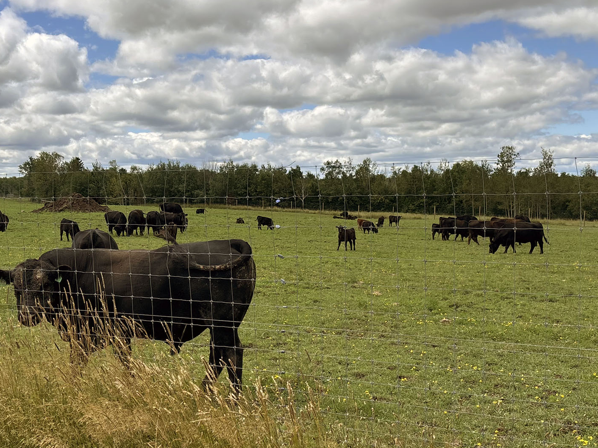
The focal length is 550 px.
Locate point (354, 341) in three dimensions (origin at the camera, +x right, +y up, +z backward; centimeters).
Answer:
(103, -220, -1020)

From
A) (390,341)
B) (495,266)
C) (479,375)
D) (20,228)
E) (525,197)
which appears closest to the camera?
(525,197)

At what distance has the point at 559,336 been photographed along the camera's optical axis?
10.9 meters

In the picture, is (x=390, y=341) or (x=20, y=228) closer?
(x=390, y=341)

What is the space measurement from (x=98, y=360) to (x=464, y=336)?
7.88m

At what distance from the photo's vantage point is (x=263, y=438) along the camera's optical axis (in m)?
3.55

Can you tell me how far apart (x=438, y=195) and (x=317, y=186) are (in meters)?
1.39

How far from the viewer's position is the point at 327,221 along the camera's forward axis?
38.8 m

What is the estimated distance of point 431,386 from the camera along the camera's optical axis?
7.47 meters

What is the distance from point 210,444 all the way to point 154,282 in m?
3.81

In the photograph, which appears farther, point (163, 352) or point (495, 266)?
point (495, 266)

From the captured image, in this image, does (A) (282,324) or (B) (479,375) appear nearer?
(B) (479,375)

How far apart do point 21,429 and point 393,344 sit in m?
7.12

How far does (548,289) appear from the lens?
15.8m

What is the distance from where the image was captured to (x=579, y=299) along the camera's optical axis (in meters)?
13.7

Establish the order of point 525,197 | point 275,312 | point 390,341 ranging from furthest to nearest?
point 275,312
point 390,341
point 525,197

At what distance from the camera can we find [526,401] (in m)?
6.79

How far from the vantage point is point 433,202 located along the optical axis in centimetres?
624

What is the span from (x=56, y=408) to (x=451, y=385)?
532cm

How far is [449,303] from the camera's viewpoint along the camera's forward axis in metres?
14.0

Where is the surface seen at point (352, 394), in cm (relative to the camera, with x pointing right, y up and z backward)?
(68, -216, -688)

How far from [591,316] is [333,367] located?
720 centimetres

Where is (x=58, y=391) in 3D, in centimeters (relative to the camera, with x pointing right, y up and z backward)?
(-193, -135, -433)
